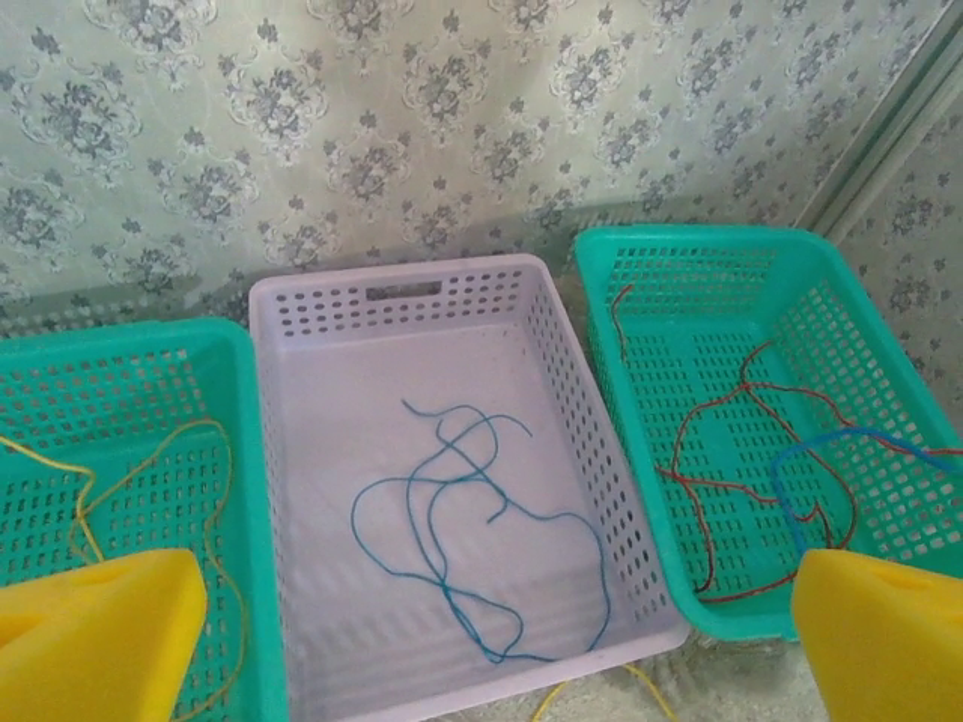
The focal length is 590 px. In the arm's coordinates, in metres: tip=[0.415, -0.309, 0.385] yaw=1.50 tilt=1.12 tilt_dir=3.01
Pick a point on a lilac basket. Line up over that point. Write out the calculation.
Lilac basket: pixel (399, 277)
Where the gripper would land: below the picture
Gap right in the picture ≈ -0.048 m
Gap up in the picture ≈ 0.343 m
Picture right, in the arm's axes = (cos(yaw), sin(yaw)) = (cos(1.50), sin(1.50)) = (0.071, 0.997)
Picture up, in the arm's axes = (-sin(yaw), cos(yaw)) = (-0.997, 0.071)
Move = gap right * picture right + gap up * picture up = -0.048 * (0.071, 0.997) + 0.343 * (-0.997, 0.071) = (-0.345, -0.024) m
Target = tip + move = (0.415, -0.309) + (-0.345, -0.024) = (0.070, -0.333) m
Distance to move = sqrt((-0.345)^2 + (-0.024)^2) = 0.346 m
Lined up before moving (within 0.02 m)? 0.346 >= 0.02, so no
